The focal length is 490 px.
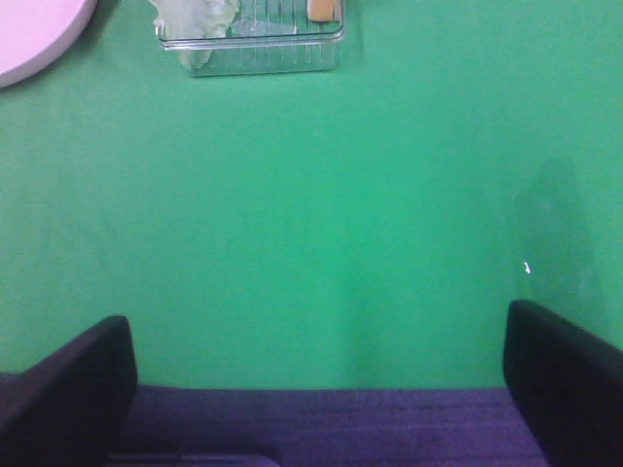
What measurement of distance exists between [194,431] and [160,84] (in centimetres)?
25.2

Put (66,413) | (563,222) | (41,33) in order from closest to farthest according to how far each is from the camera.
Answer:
(66,413) → (563,222) → (41,33)

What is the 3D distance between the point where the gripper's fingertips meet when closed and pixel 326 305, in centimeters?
20.9

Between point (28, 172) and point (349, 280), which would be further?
point (28, 172)

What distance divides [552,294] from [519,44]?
19.1 centimetres

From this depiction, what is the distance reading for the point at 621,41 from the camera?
1.225ft

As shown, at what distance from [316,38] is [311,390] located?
0.235 metres

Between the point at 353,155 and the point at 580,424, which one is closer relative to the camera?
the point at 580,424

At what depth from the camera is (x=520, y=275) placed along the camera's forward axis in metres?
0.327

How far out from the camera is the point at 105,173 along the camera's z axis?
36.0 cm

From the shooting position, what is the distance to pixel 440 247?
0.334 m

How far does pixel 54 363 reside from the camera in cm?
9.4

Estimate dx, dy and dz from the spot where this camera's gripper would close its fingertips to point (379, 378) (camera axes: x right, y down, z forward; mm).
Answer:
(43, 73, 193)

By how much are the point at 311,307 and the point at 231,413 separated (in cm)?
8.3

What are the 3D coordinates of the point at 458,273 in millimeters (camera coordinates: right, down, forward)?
(99, 39, 329)

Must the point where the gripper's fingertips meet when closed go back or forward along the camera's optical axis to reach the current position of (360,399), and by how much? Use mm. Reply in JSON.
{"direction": "forward", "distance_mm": 190}

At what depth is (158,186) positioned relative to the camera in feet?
1.167

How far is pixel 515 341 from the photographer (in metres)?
0.115

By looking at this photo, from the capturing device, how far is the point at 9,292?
0.339m

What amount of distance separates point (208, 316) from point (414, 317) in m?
0.137

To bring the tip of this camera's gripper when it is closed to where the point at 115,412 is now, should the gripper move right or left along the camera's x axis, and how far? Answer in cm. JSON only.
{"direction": "left", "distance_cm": 4.4}

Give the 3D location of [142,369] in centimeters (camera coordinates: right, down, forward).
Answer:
(-11.1, 10.0, 32.2)

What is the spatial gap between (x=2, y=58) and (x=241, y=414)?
32.6 centimetres

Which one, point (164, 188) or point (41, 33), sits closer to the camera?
point (164, 188)

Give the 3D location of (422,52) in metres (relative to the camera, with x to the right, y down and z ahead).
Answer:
(0.086, -0.127, 0.378)

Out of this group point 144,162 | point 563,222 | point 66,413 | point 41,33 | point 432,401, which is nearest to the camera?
point 66,413

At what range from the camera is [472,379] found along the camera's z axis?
0.311m
